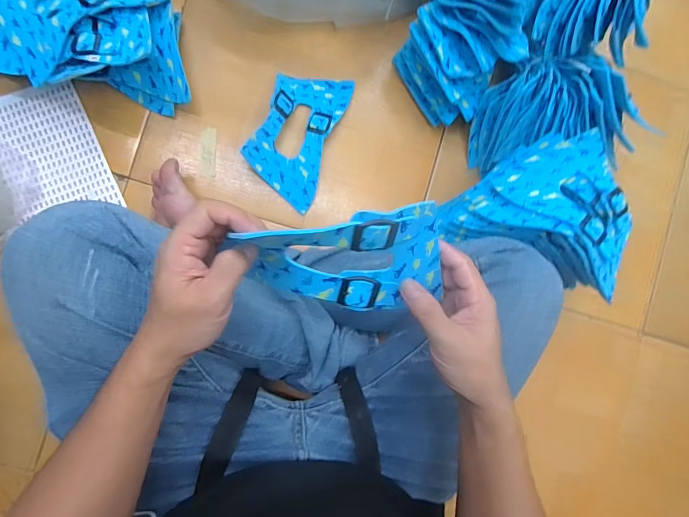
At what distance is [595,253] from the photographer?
1.456ft

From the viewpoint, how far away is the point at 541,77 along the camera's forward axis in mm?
504

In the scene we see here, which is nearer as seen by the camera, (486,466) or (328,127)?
(486,466)

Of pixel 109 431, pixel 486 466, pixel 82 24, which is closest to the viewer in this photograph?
pixel 109 431

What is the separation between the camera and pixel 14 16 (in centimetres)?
45.9

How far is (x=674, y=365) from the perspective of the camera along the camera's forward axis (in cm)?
64.6

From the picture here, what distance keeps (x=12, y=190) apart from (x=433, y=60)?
561 mm

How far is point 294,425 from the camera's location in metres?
0.410

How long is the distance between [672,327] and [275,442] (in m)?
0.728

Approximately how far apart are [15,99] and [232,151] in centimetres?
28.3

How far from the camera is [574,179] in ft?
1.559

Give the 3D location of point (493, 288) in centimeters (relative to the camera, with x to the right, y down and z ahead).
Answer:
(15.5, 3.1, 41.1)

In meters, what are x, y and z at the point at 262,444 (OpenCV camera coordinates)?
(-0.081, 0.182, 0.390)

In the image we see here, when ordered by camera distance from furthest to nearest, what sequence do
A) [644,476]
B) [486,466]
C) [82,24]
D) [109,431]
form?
1. [644,476]
2. [82,24]
3. [486,466]
4. [109,431]

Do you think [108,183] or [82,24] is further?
[108,183]

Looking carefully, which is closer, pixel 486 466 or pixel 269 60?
pixel 486 466

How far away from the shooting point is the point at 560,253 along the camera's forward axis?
1.587 feet

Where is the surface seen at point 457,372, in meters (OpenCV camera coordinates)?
(0.088, 0.089, 0.310)

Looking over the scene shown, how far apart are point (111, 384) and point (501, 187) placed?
1.469 ft

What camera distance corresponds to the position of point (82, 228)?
0.335 metres

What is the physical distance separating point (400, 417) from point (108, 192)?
468mm

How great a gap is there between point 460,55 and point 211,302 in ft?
1.434

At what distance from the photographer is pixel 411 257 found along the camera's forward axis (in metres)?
0.315
